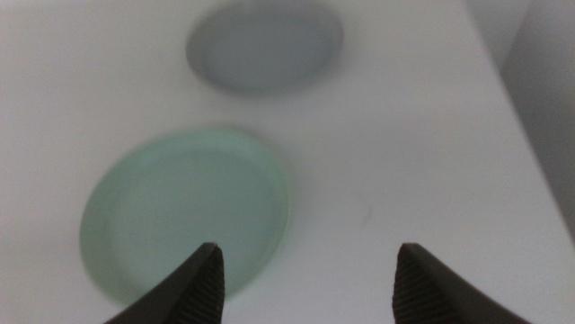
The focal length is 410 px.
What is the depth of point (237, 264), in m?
0.342
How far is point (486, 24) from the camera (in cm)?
63.0
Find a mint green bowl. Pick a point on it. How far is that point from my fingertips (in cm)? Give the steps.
Where the fingertips would meet: pixel (306, 273), depth ≈ 11.9 cm
Mint green bowl: pixel (194, 190), depth ≈ 38.6 cm
Ahead = object depth - fingertip depth = 38.6 - 11.9 = 26.7 cm
Right of the fingertips ≈ -9.0 cm
Down from the fingertips ≈ -0.7 cm
Total distance = √(ahead² + right² + down²) = √(26.7² + (-9.0)² + (-0.7)²) = 28.2 cm
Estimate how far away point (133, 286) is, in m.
0.341
